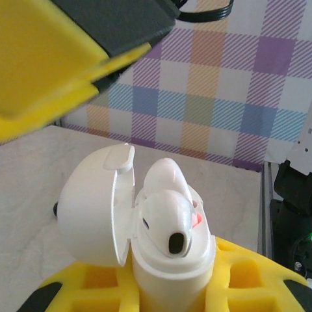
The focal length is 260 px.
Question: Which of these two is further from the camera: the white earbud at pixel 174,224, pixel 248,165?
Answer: pixel 248,165

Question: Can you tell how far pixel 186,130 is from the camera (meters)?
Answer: 0.813

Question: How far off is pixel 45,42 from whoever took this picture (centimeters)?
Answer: 7.1

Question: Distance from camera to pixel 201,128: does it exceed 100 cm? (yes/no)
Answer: No

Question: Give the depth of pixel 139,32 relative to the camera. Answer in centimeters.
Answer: 8.3

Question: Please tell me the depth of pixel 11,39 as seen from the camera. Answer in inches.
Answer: 2.8

